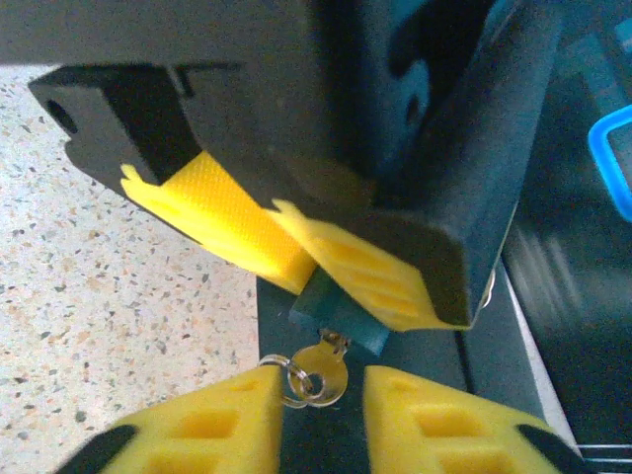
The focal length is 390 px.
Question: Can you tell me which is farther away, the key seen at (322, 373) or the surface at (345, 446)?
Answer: the surface at (345, 446)

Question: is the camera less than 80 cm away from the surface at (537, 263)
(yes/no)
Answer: yes

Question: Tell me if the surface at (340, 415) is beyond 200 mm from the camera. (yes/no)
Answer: no

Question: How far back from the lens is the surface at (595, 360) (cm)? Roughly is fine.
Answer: 48 cm

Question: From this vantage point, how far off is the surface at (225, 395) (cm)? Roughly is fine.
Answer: 7 cm

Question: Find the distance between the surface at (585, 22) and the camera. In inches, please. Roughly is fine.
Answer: 18 in

